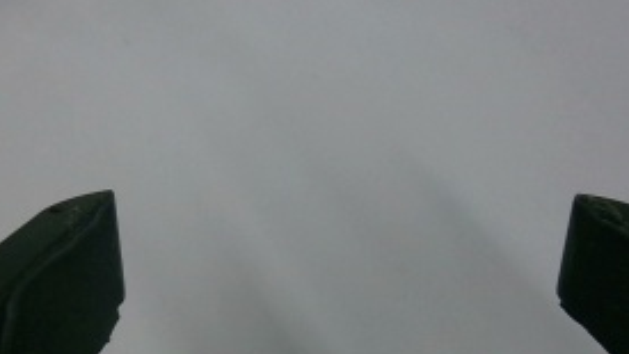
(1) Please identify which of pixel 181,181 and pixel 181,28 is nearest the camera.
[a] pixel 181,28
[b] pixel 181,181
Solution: b
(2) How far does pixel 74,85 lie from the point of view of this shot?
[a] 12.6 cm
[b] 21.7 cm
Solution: b
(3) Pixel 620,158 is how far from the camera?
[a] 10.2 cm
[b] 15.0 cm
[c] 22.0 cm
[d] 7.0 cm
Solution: c
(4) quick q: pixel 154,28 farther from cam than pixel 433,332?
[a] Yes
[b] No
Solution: a
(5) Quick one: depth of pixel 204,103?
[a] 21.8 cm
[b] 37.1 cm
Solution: a
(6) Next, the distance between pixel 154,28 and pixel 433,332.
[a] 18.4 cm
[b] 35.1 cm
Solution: a
